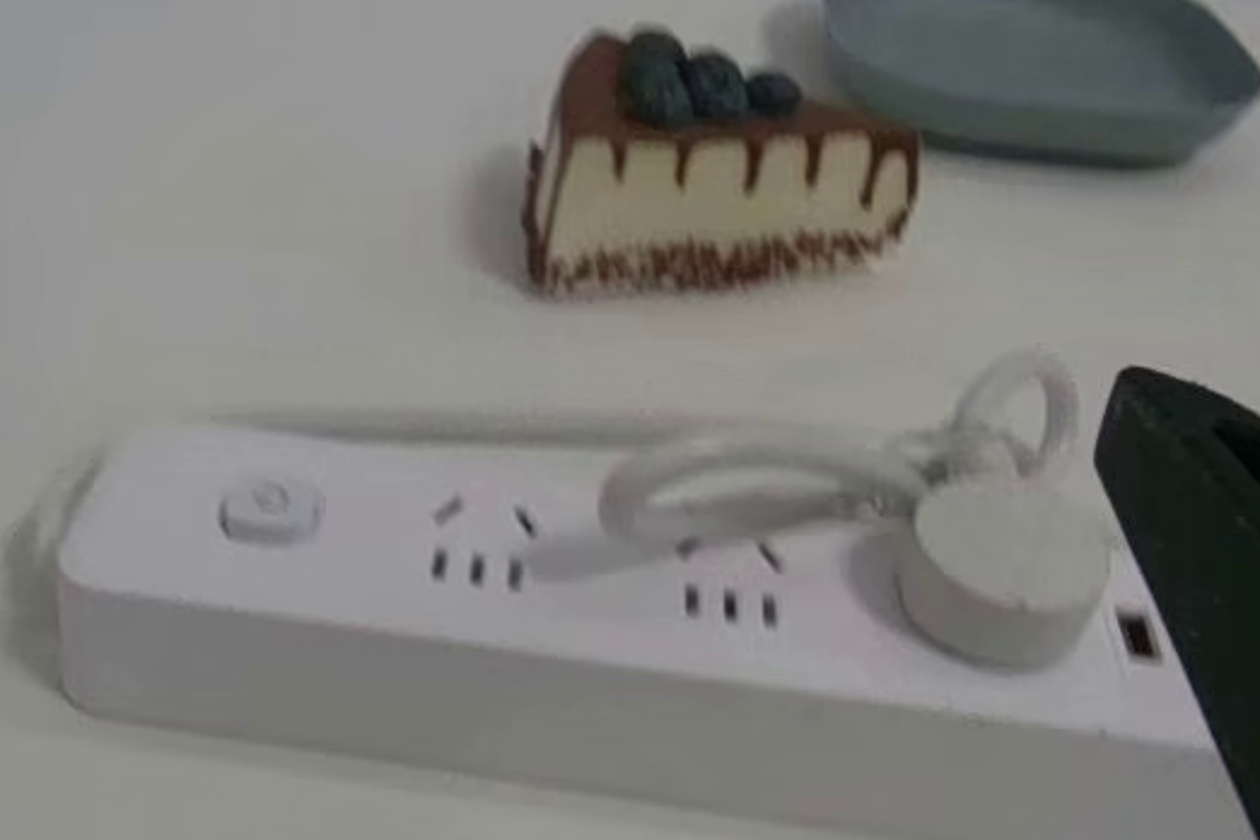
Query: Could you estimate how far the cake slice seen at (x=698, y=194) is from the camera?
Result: 14.9 inches
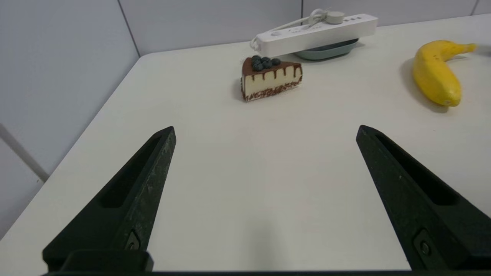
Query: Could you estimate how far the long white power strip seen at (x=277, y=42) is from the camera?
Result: 17.0 inches
